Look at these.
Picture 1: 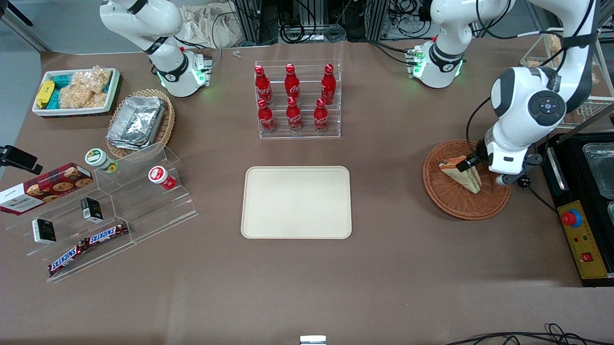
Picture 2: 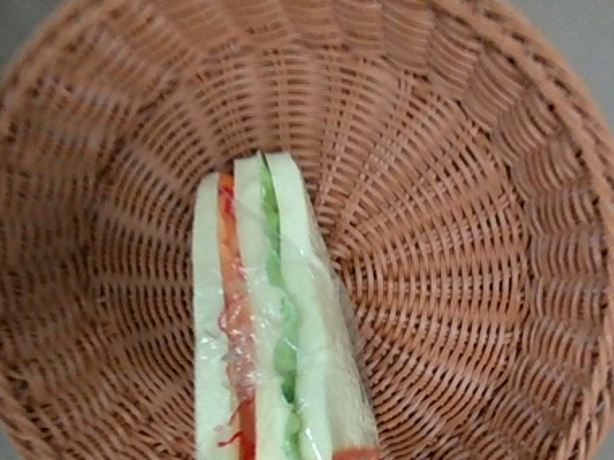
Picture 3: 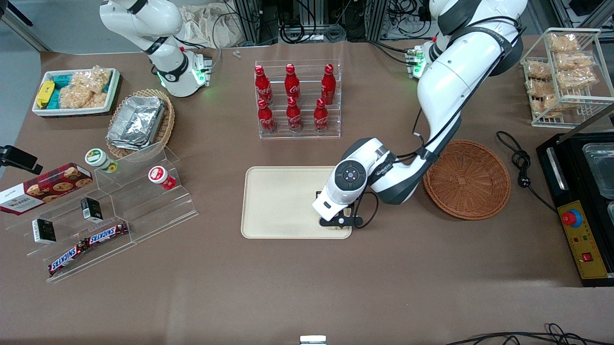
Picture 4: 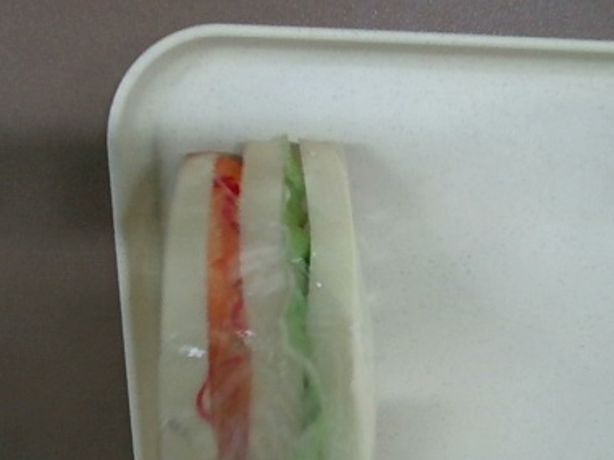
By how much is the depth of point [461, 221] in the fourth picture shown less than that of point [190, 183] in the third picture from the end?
0.105 metres
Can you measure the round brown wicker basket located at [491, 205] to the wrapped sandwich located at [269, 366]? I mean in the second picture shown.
0.134 metres
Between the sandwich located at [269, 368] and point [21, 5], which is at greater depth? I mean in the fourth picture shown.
point [21, 5]
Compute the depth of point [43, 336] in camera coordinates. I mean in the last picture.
0.218 metres
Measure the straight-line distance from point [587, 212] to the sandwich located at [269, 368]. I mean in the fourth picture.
0.132 metres
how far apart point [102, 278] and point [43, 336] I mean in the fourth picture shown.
0.030 metres
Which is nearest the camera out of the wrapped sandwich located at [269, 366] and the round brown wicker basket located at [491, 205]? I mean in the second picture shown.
the wrapped sandwich
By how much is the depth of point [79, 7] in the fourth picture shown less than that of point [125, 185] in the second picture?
0.119 metres
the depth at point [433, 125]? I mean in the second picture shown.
0.287 metres
